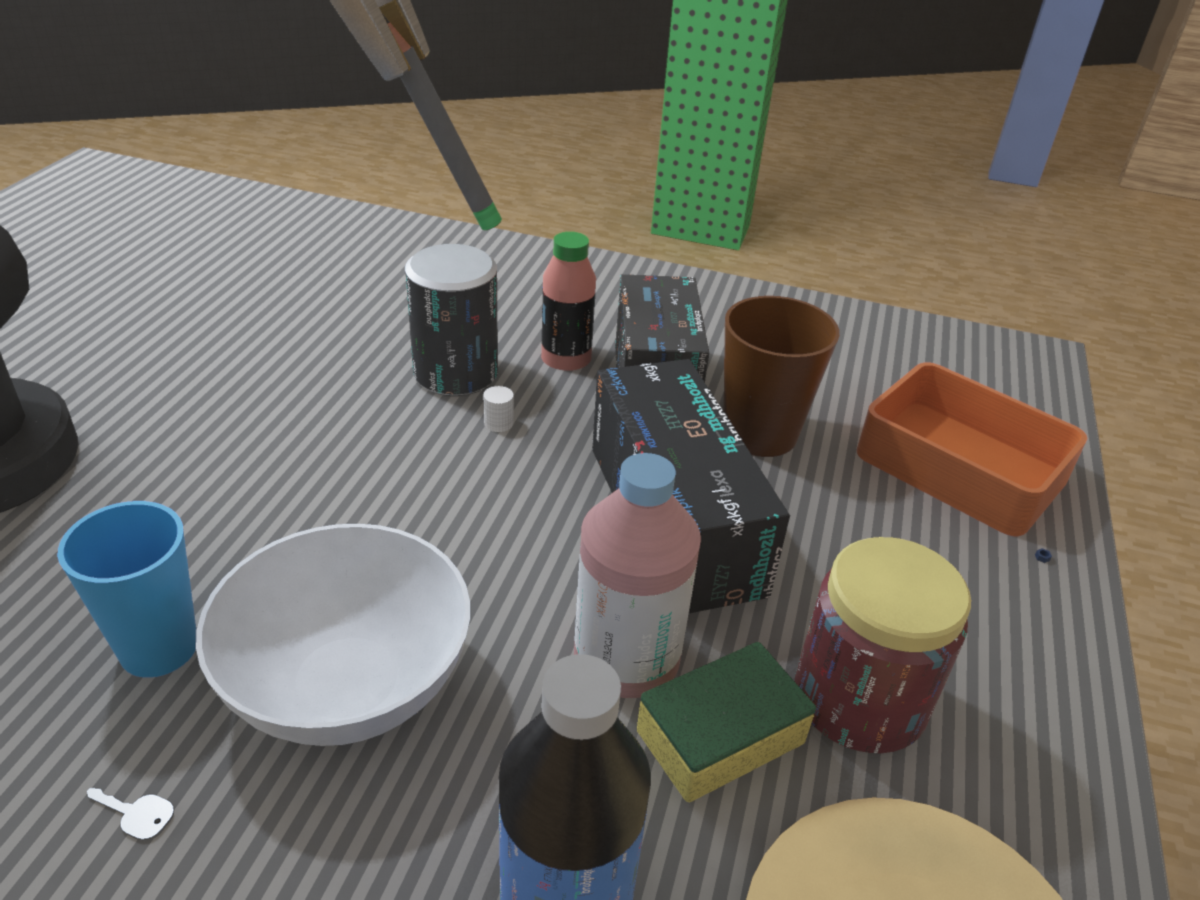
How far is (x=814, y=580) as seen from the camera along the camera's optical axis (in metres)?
0.70

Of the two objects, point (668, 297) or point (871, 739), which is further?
point (668, 297)

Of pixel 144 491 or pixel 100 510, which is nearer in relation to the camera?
pixel 100 510

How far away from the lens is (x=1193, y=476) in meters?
1.98

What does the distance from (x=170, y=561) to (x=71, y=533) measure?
0.06 m

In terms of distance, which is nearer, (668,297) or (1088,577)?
(1088,577)

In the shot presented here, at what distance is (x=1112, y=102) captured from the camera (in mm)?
3732

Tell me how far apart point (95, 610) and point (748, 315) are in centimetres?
51.0

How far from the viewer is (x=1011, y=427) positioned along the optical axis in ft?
2.69

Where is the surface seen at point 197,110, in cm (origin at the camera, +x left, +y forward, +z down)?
(127.9, 313.0, -107.8)

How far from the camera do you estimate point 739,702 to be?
56.9 centimetres

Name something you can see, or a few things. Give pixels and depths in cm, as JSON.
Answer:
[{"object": "bottle", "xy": [573, 792], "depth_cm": 38.3}, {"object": "can", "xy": [453, 318], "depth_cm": 79.1}]

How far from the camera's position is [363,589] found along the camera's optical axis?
641mm

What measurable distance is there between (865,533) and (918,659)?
215mm

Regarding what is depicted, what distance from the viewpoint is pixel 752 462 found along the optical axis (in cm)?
67.2

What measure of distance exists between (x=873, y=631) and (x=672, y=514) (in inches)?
4.90

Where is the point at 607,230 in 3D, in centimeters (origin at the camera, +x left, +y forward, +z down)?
(-2.0, 267.1, -59.5)

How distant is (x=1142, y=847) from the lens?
1.812 feet
